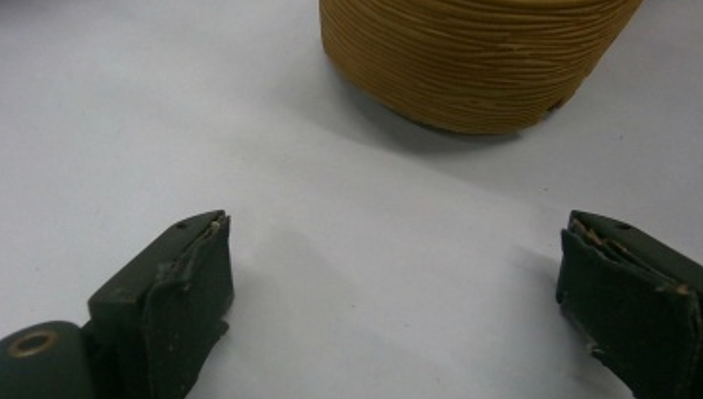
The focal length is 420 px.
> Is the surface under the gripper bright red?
No, it's whitish grey
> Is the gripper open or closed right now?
It's open
> Looking at this photo, what's the depth of the spot at (491, 191), in centimeters? Reply in plain English.
Roughly 11.6 centimetres from the viewpoint.
> For this image, determine the depth of the spot at (480, 46). Answer in centimeters. Reply in plain English.
Its depth is about 9.5 centimetres.
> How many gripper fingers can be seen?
Two
